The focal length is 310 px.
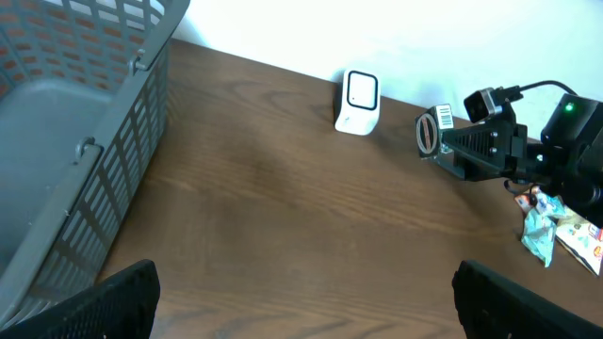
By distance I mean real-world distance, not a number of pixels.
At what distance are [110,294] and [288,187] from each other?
19.84 inches

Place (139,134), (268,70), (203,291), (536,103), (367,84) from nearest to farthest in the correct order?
(139,134) → (203,291) → (367,84) → (268,70) → (536,103)

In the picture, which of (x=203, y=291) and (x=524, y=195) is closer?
(x=203, y=291)

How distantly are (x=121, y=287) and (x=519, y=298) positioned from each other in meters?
0.097

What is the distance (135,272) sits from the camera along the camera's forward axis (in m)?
0.087

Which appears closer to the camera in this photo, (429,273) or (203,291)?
(203,291)

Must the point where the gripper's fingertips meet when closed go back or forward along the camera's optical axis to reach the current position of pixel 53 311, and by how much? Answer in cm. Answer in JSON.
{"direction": "back", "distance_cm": 2.9}

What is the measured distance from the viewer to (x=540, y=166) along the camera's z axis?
0.407 metres

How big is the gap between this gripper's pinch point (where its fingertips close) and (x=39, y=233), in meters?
0.198

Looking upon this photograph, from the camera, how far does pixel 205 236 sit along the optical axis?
1.625 feet

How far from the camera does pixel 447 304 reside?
56.0 cm

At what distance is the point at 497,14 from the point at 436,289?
0.539 m

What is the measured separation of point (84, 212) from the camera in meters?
0.276

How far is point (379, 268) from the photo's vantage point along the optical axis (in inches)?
21.85

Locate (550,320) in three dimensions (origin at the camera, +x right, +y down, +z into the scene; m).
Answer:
(0.048, 0.029, 0.059)

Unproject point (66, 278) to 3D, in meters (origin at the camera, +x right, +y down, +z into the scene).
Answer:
(-0.223, 0.102, 0.285)

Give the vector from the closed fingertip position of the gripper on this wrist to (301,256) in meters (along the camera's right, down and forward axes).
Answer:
(-0.002, 0.115, 0.430)

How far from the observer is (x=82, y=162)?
224 millimetres

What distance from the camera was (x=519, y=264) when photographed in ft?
2.140

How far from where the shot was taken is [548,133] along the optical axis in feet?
1.347

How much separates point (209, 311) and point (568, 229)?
2.604ft

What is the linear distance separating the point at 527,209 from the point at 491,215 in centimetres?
9.8

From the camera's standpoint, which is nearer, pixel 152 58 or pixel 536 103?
pixel 152 58

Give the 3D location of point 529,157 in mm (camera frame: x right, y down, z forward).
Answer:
(304, -16, 407)

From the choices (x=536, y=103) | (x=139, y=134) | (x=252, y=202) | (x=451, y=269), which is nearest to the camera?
(x=139, y=134)

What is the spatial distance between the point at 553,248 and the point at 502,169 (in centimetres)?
49.9

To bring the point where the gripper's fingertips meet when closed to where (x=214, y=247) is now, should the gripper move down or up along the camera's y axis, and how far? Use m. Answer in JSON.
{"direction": "down", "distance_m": 0.091}
